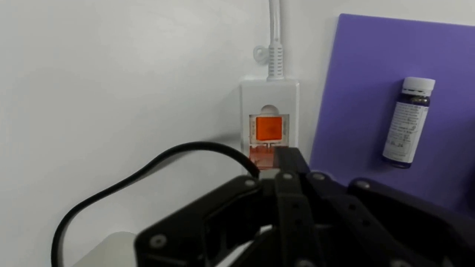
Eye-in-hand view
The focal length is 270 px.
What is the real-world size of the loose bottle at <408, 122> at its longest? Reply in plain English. Approximately 2.9 inches.
